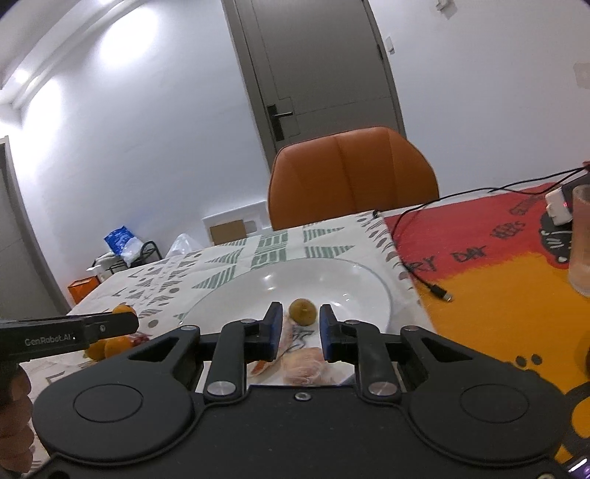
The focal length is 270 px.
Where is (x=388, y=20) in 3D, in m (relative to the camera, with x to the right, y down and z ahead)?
(0.483, -1.261, 1.119)

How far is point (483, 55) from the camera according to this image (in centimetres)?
57.8

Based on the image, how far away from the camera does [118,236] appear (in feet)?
5.746

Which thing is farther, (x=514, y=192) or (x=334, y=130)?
(x=334, y=130)

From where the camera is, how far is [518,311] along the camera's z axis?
0.659 feet

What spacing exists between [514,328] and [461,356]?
0.193 m

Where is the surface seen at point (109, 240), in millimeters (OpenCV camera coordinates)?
(-1423, -21, 1666)

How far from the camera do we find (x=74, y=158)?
1.631 m

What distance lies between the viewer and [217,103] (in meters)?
1.537

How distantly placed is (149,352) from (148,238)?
84.95 inches

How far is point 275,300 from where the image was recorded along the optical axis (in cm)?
31.2

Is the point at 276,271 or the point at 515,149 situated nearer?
the point at 276,271

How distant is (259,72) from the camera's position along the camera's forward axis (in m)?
1.462

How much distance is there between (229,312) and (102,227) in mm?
2256

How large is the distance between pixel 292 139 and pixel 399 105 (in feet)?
2.366

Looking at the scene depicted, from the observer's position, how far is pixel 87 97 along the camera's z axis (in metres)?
1.444

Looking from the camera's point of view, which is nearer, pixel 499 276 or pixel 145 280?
pixel 499 276

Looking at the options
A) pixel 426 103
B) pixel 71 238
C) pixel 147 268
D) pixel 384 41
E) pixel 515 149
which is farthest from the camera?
pixel 71 238

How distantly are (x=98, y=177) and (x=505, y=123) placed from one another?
2.521 meters

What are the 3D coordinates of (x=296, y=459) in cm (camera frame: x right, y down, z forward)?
(-0.1, 3.8, 3.7)

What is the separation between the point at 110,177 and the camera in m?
1.713

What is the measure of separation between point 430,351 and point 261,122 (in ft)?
5.676

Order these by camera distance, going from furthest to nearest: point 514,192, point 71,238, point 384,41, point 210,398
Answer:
point 71,238, point 384,41, point 514,192, point 210,398
